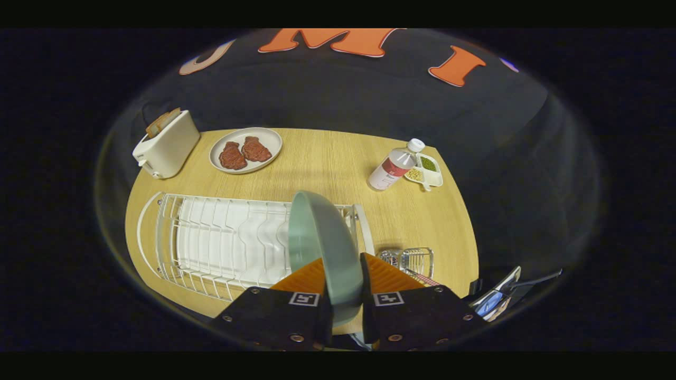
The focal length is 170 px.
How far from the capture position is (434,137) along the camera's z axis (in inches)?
23.12

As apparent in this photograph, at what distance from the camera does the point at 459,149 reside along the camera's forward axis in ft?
2.103

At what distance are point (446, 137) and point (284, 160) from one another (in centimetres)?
62.3

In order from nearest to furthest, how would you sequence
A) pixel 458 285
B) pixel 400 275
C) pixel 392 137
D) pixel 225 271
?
pixel 400 275 < pixel 225 271 < pixel 458 285 < pixel 392 137

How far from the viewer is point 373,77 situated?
1.190 feet

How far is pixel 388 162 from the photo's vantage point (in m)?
0.333

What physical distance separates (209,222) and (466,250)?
68.2cm

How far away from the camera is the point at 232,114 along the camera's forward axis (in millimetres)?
404

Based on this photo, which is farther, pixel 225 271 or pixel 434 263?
pixel 434 263

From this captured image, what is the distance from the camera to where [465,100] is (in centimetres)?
39.6

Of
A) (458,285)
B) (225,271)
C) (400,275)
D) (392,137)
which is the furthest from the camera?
(392,137)

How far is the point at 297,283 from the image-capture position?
3.63 inches

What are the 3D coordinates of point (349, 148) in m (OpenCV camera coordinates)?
(0.018, -0.163, 0.483)

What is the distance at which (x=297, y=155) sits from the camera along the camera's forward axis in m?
0.427

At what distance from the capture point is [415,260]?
357 mm

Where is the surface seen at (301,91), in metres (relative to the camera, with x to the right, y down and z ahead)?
(-0.116, -0.340, 0.392)

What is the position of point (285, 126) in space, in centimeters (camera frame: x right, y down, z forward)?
(-18.5, -25.9, 49.1)

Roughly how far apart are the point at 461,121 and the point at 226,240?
84.8cm

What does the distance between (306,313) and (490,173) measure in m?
0.960

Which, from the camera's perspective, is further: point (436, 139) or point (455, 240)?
point (436, 139)

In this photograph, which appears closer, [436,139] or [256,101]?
[256,101]

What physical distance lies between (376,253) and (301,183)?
0.247 meters

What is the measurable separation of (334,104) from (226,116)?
35.1 cm
